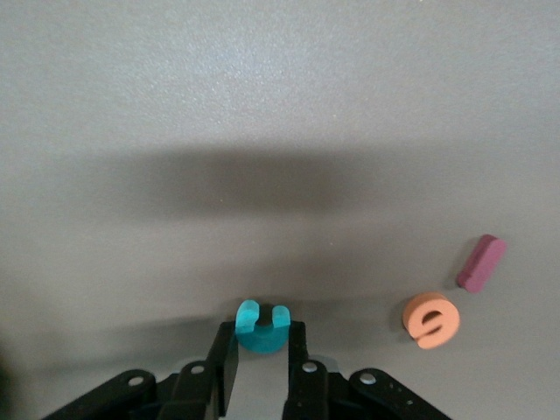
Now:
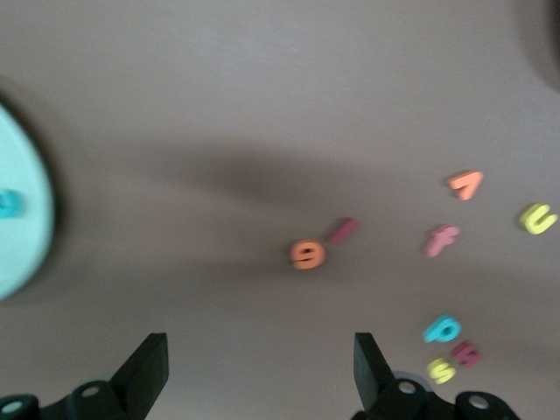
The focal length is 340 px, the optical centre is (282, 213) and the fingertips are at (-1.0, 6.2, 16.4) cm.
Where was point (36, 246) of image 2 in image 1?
out of view
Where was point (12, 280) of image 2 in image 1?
out of view
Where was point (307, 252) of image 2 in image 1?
[431, 318]
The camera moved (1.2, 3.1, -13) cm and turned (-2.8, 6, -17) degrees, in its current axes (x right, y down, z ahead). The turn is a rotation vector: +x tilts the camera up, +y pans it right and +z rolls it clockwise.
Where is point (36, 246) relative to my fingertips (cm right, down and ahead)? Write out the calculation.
In image 1: out of view, so can't triangulate
Estimated depth ≈ 25.6 cm
Right of the camera ≈ -18.8 cm
Down from the camera ≈ 2.5 cm
From the fingertips = (right, down, depth) - fingertips = (-18.8, 2.5, 25.6) - (-1.0, 6.2, 16.4) = (-17.8, -3.7, 9.2) cm
Is that point where the fingertips would close? no
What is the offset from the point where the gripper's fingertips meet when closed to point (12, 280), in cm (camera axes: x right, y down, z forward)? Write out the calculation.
In image 1: out of view, so can't triangulate
Estimated depth ≈ 26.3 cm
Right of the camera ≈ -21.1 cm
Down from the camera ≈ 5.2 cm
From the fingertips = (right, down, depth) - fingertips = (-21.1, 5.2, 26.3) - (-1.0, 6.2, 16.4) = (-20.1, -1.0, 9.9) cm
Is that point where the fingertips would close? no
